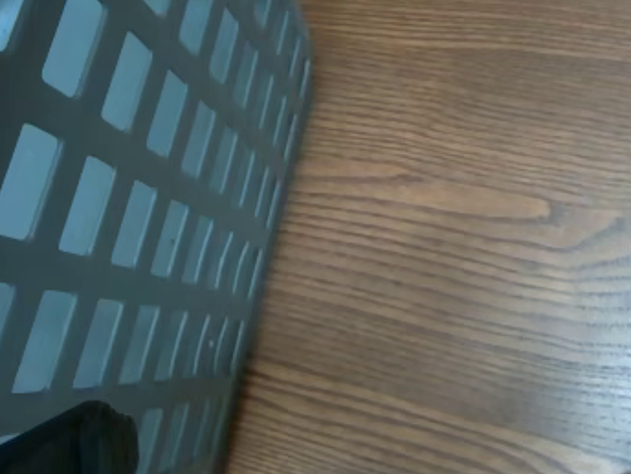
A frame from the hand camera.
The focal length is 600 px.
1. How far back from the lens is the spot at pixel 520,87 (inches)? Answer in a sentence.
The camera sees the spot at pixel 520,87 at a depth of 13 in.
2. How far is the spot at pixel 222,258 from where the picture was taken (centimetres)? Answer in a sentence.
From where the picture was taken, the spot at pixel 222,258 is about 28 cm away.
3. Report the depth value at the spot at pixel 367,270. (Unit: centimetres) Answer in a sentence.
The estimated depth of the spot at pixel 367,270 from the camera is 34 cm.
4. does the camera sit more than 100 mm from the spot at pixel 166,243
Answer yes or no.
yes
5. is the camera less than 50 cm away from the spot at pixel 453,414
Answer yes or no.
yes
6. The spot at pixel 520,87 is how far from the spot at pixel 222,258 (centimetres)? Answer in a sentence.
Measured point to point, the spot at pixel 222,258 and the spot at pixel 520,87 are 19 cm apart.
